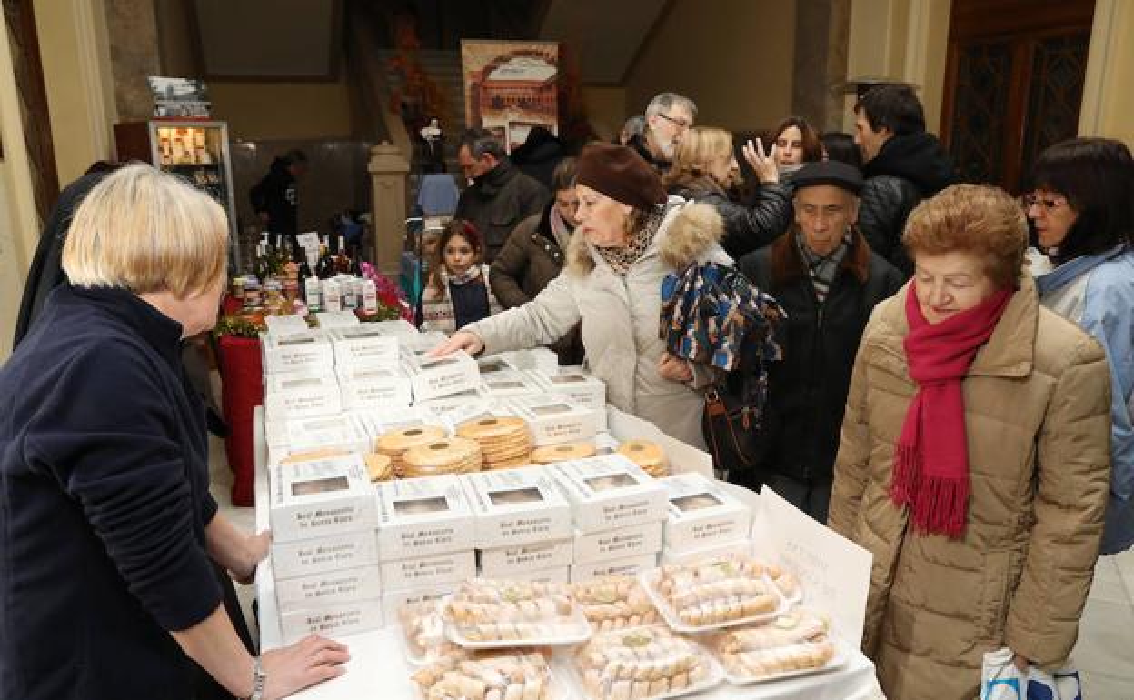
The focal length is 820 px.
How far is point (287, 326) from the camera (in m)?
2.779
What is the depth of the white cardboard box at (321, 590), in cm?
145.0
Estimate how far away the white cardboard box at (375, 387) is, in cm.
216.6
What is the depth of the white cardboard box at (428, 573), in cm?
148.8
